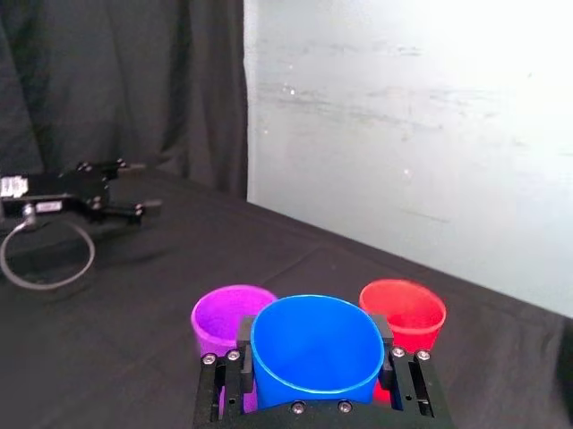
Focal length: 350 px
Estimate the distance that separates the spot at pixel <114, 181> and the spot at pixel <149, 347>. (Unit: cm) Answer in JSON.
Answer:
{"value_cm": 51.3}
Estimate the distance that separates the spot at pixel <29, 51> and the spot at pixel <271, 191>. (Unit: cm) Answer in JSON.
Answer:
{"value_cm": 61.5}
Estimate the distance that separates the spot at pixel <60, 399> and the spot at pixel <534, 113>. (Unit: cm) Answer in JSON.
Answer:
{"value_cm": 74.7}
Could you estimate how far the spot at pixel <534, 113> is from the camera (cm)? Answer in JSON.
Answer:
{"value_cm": 59.3}
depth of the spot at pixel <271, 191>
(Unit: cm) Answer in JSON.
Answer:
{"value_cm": 101.8}
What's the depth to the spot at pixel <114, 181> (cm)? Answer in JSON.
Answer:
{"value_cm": 73.4}
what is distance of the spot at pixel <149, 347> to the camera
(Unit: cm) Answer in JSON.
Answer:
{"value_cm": 32.4}
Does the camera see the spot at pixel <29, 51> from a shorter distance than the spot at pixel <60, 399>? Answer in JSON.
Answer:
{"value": false}
